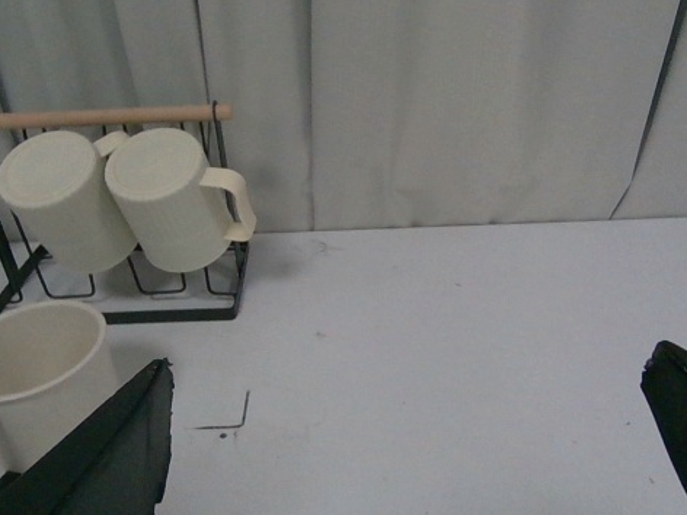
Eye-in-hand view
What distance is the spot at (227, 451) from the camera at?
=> 40.3 centimetres
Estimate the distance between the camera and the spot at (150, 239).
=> 45.0 centimetres
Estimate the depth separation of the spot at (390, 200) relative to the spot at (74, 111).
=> 14.5 centimetres
